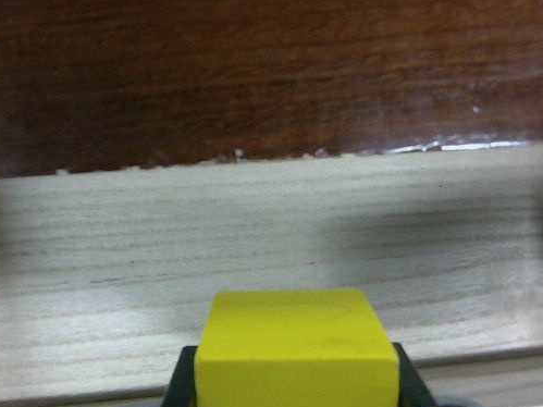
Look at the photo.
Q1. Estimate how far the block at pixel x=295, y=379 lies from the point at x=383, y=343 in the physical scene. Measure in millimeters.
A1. 25 mm.

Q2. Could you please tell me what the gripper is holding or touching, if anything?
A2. The gripper appears to be holding a yellow, block-shaped object.

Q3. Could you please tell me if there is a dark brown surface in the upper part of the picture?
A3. Yes, there is a dark brown, glossy surface across the top of the picture.

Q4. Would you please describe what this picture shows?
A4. The picture shows a yellow, block-shaped object between dark gripper fingers at the bottom, in front of a pale wood-grain surface with a glossy dark brown surface above it.

